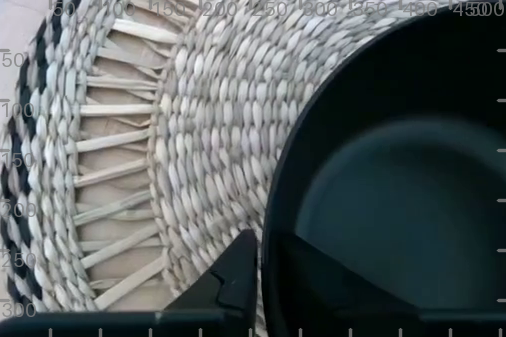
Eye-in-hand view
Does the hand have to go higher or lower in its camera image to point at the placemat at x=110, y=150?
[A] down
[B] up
[B] up

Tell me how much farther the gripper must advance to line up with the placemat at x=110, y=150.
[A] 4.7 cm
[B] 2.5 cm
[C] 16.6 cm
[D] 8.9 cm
[A] 4.7 cm

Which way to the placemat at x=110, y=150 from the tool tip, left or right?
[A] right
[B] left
[B] left

